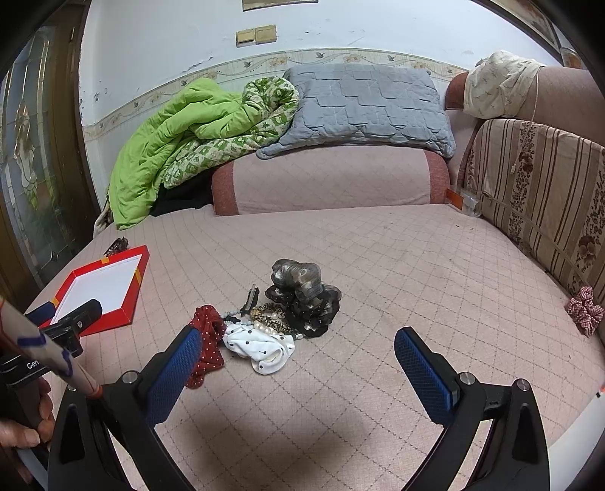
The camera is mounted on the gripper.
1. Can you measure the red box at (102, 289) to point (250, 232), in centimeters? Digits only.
38.7
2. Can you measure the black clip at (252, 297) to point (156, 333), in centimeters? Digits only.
16.2
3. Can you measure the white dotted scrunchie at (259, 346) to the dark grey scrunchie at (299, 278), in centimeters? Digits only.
8.8
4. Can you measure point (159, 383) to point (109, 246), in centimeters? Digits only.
77.4
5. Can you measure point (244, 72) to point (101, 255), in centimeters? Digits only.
87.5
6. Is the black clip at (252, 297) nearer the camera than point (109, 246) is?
yep
